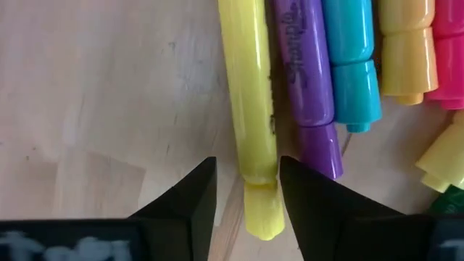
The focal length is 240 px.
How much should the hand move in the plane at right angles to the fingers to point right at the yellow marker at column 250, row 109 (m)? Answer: left 0.003 m; up 0.031 m
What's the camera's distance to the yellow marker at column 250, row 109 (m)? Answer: 0.090 m
